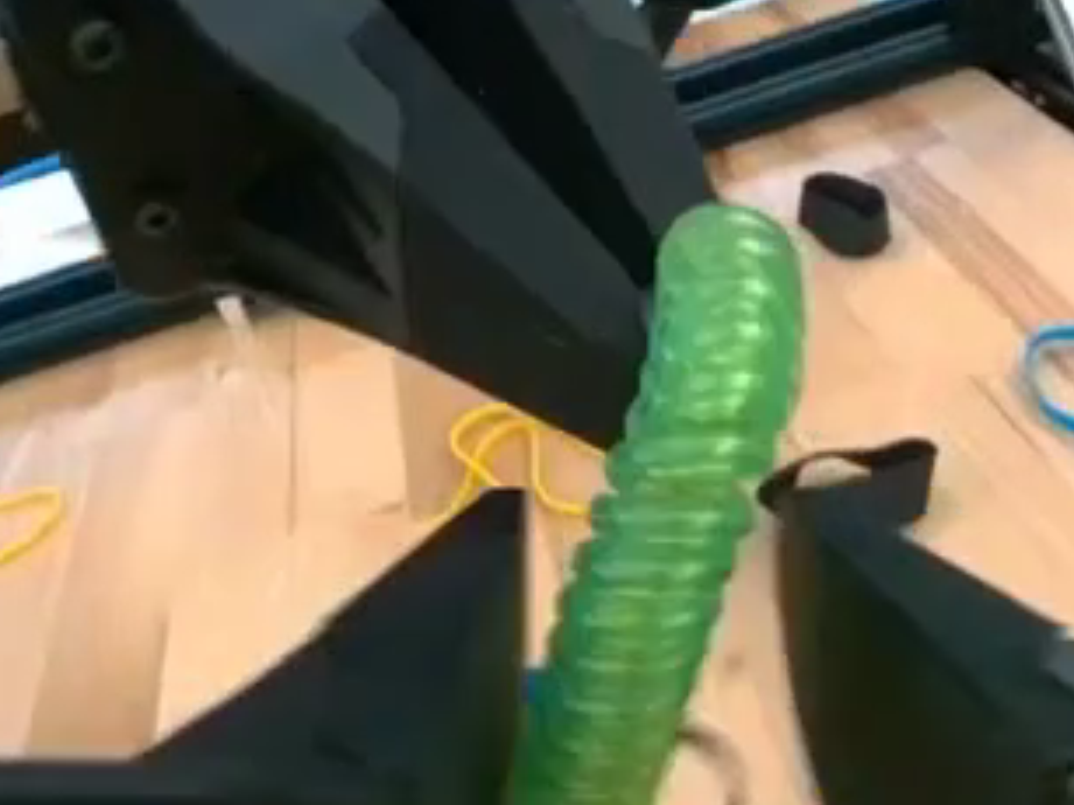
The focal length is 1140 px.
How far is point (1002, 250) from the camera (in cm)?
46.2
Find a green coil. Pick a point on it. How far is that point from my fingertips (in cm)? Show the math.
Where the fingertips would meet: at (650, 542), depth ≈ 11.0 cm
Green coil: at (669, 512), depth ≈ 8.6 cm
Forward = object depth − fingertip depth = 8.6 − 11.0 = -2.4 cm
Right of the fingertips ≈ -0.1 cm
Down from the fingertips ≈ -0.6 cm
Total distance = √(forward² + right² + down²) = √((-2.4)² + (-0.1)² + (-0.6)²) = 2.5 cm
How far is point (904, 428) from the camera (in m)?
0.393
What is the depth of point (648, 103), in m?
0.111
